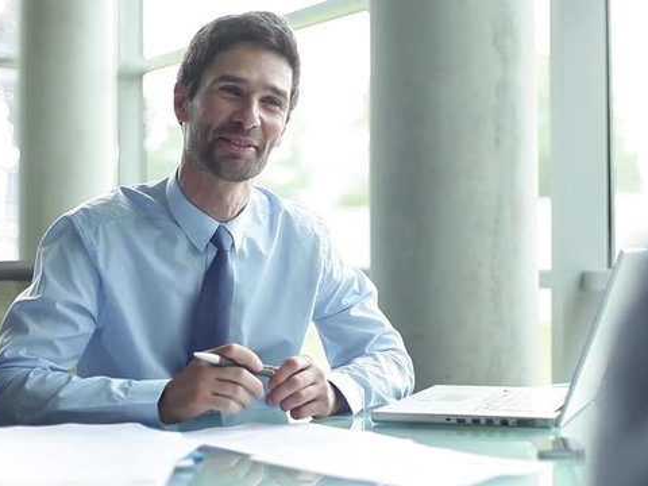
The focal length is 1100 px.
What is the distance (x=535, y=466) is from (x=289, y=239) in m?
0.96

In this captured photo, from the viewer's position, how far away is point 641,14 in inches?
140

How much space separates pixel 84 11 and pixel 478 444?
5.19 m

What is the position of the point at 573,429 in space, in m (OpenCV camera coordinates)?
(0.37, 0.28, 1.62)

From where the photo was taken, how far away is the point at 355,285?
7.48 feet

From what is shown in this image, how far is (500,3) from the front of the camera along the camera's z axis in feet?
10.8

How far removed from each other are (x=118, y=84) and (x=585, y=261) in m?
3.87

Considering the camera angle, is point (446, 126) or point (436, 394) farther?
point (446, 126)

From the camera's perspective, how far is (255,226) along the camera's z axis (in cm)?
218

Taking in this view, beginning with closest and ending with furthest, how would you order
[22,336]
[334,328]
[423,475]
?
[423,475] → [22,336] → [334,328]

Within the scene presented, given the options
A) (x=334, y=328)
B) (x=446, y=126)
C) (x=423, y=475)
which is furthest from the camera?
(x=446, y=126)

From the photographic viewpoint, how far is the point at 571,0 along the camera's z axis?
3645 mm

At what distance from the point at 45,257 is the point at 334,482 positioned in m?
0.91

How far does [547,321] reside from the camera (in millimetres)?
3808

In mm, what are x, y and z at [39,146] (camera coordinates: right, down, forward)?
(-1576, -535, 6150)

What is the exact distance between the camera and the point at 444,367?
331 centimetres

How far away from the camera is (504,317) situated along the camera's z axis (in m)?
3.33

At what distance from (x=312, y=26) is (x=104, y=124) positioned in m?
1.65

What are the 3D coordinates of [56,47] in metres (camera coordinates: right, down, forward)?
(-1.49, -1.09, 6.17)

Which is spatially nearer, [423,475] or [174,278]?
[423,475]

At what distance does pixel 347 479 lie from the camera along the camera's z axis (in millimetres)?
1267

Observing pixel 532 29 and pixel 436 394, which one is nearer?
pixel 436 394

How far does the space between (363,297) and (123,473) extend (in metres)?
1.09
